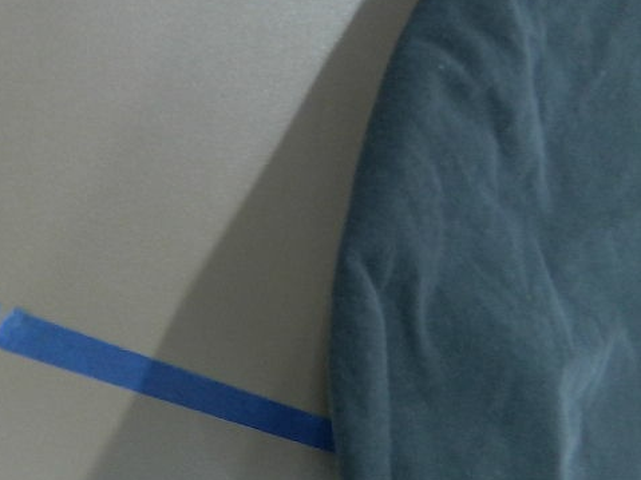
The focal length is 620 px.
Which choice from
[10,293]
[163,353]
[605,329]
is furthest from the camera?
[605,329]

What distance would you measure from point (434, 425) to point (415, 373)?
0.02m

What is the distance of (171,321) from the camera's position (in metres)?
0.17

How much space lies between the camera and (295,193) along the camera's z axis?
0.18 meters

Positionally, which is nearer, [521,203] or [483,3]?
[483,3]

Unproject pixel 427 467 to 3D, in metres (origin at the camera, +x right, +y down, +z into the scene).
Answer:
(0.035, 0.073, 0.203)

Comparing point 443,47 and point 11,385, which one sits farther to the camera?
point 443,47

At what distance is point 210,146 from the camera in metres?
0.17

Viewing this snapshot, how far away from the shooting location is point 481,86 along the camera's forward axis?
0.19 m

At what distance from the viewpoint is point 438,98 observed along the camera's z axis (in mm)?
189

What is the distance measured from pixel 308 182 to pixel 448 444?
99 mm

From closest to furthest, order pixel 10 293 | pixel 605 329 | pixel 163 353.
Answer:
pixel 10 293 < pixel 163 353 < pixel 605 329

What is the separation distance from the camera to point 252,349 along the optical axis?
0.19 metres

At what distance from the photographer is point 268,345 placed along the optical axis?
0.19m

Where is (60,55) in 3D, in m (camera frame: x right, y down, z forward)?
(-0.061, -0.044, 0.147)

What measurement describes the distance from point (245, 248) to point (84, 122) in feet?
0.18

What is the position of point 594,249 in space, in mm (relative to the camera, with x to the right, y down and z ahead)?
(111, 4, 250)

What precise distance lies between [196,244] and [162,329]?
0.03 meters

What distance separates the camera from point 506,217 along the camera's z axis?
21.5cm

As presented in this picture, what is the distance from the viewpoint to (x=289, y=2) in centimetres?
17.2

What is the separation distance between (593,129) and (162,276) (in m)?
0.17

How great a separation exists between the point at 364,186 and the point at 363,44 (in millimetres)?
43

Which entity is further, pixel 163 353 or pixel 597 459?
pixel 597 459
